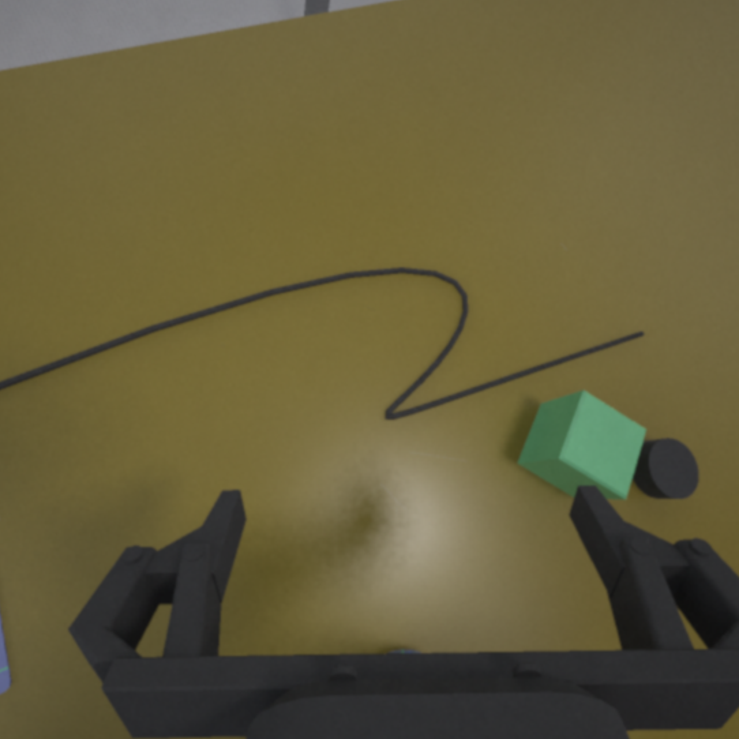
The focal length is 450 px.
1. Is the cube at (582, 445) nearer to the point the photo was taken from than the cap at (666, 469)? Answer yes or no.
yes
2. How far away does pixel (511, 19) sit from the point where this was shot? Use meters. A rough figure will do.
The camera is 0.36 m from pixel (511, 19).
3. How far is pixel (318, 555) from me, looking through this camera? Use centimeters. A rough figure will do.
It's about 22 cm away.
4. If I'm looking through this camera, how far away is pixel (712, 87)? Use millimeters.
402 mm or so.
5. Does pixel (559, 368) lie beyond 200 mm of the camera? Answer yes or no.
yes
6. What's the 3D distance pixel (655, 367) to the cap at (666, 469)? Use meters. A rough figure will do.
Estimated: 0.07 m.
